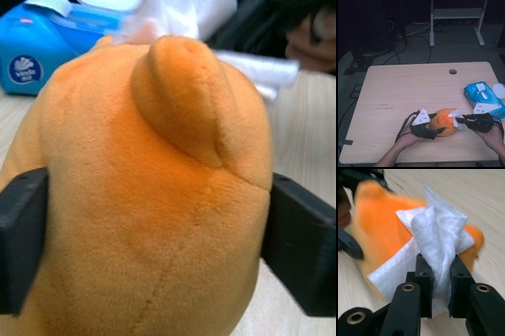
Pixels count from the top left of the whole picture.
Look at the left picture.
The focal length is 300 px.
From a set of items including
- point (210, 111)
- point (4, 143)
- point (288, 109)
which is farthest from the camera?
point (288, 109)

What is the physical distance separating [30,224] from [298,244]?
0.063 m

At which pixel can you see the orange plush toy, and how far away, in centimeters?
(140, 195), 7.1 centimeters

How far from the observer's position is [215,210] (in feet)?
0.237

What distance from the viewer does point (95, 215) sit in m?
0.072

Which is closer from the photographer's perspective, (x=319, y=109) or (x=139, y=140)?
(x=139, y=140)

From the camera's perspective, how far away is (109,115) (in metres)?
0.075

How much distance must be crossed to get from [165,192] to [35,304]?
4.5 centimetres

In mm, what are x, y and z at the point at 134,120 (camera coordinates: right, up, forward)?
(-8, 11, 74)

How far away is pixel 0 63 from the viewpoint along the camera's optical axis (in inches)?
10.89

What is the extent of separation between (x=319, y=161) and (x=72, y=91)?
0.810ft

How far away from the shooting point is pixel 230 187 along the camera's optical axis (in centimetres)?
7.4

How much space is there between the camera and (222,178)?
2.90 inches

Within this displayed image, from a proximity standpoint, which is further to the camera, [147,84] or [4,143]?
[4,143]

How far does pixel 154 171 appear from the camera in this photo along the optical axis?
7.2cm

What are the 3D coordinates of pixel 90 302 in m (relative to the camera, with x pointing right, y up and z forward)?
(-0.018, -0.032, 0.070)

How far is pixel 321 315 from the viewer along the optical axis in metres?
0.075
